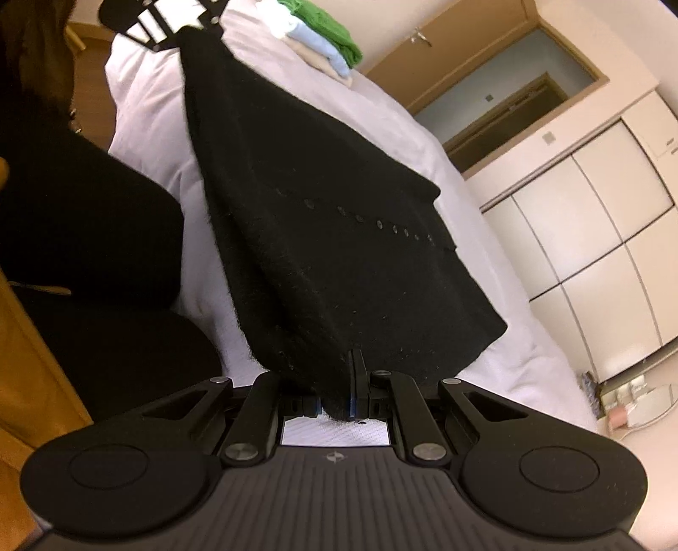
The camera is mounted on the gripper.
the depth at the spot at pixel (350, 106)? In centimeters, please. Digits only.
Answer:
54.8
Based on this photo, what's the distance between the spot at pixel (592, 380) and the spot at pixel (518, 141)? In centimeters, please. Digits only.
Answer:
168.6
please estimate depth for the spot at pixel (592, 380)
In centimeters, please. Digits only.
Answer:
145.2
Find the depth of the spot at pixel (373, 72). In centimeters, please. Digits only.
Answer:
157.8
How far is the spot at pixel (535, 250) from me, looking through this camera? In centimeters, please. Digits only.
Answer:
187.1
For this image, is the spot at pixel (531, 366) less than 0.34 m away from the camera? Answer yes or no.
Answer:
No
